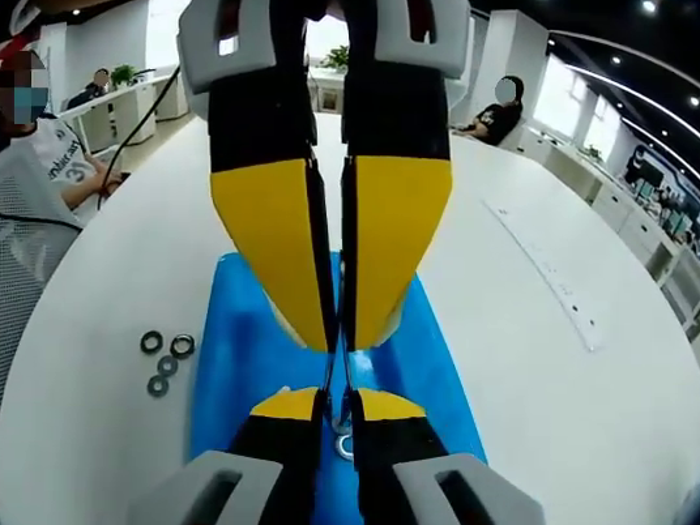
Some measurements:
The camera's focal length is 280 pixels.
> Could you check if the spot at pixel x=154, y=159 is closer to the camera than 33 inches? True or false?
True.
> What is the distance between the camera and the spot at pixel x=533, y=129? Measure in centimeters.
257.7
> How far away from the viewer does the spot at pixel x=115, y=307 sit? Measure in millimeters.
163
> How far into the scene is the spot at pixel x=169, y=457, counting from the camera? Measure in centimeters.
10.1
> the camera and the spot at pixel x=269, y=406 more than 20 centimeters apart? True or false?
False.
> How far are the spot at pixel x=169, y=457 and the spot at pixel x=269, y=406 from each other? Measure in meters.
0.098
